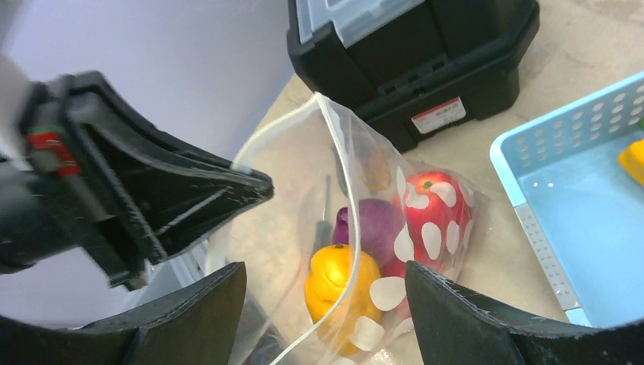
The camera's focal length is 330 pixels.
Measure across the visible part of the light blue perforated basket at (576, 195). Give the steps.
True span ≈ 16.1 cm
Opposite edges: (566, 106), (566, 314)
Apparent span = 314 − 106 = 208 px
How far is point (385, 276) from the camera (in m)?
0.243
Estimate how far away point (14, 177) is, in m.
0.144
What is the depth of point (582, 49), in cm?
35.4
